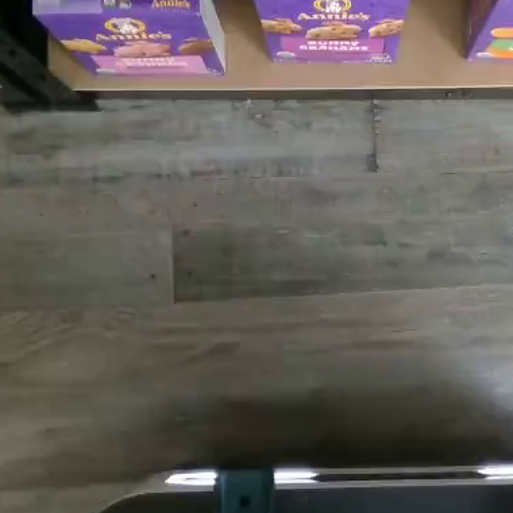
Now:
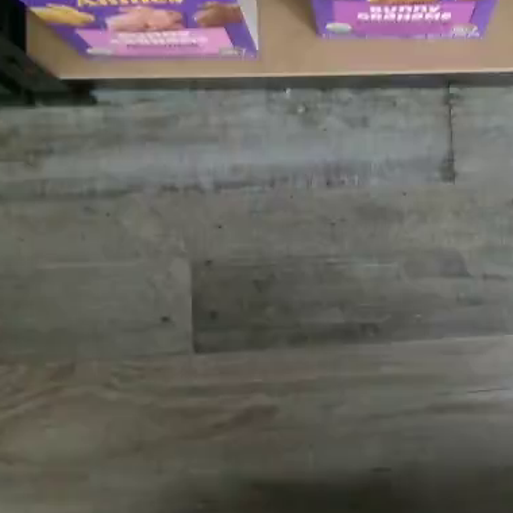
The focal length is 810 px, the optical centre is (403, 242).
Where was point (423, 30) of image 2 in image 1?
[349, 57]
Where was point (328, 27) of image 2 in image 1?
[278, 54]
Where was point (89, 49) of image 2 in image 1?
[99, 69]
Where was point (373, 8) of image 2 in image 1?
[310, 42]
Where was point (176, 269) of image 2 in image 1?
[160, 237]
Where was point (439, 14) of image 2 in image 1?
[359, 47]
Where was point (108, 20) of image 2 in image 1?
[116, 50]
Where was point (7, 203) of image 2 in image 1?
[28, 186]
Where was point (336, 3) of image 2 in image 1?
[283, 38]
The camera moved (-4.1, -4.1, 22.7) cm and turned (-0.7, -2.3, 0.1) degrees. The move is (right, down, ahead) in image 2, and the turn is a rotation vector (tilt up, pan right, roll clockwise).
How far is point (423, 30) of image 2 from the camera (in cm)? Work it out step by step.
Same point in image 1: (349, 57)
Lens distortion: small
Corrected for the turn = (349, 57) rotated by (0.7, 2.3, -0.1) degrees = (381, 47)
Disparity in x = 381 - 423 = -42 px
Pixels from centre = 381 - 403 = -22 px
Depth = (focal length * move right - pixels from centre * move ahead) / disparity = (810 * (-4.1) - (-22) * 22.7) / (-42) = (-3321 - (-499.4)) / (-42) = -2821.6 / (-42) = 67.2 cm
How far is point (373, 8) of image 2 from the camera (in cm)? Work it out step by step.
Same point in image 1: (310, 42)
Lens distortion: small
Corrected for the turn = (310, 42) rotated by (0.7, 2.3, -0.1) degrees = (342, 32)
Disparity in x = 342 - 373 = -31 px
Pixels from centre = 342 - 403 = -61 px
Depth = (focal length * move right - pixels from centre * move ahead) / disparity = (810 * (-4.1) - (-61) * 22.7) / (-31) = (-3321 - (-1384.7)) / (-31) = -1936.3 / (-31) = 62.5 cm
